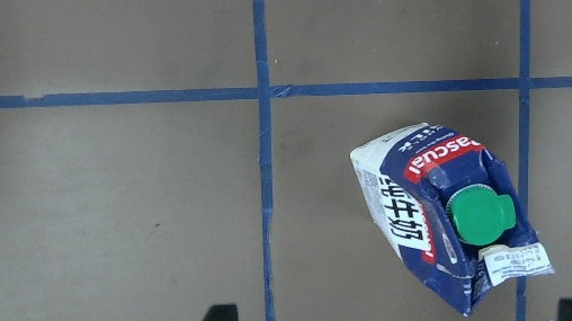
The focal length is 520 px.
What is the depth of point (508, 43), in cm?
47.9
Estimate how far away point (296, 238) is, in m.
0.468
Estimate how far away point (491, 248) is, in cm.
29.2
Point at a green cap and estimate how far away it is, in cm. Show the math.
Pixel: (482, 214)
Endpoints: (454, 224), (512, 201)
Span in the image = sqrt((512 - 454)^2 + (224 - 201)^2) = 62 px
Real span ≈ 3.5 cm
Depth = focal length * real span / span in the image = 520 * 3.5 / 62 = 29.4 cm
